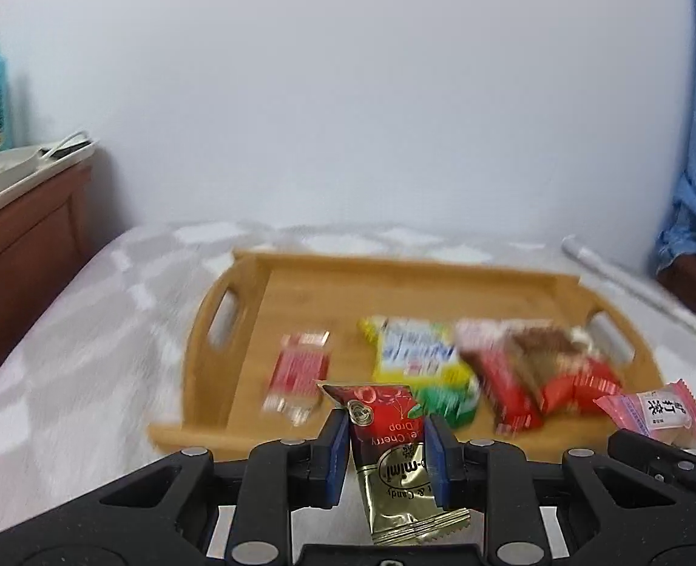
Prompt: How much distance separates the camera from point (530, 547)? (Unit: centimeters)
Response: 6 cm

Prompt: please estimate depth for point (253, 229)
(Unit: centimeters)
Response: 62 cm

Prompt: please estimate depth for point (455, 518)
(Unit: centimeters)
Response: 13 cm

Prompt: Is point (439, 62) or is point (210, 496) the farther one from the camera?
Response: point (439, 62)

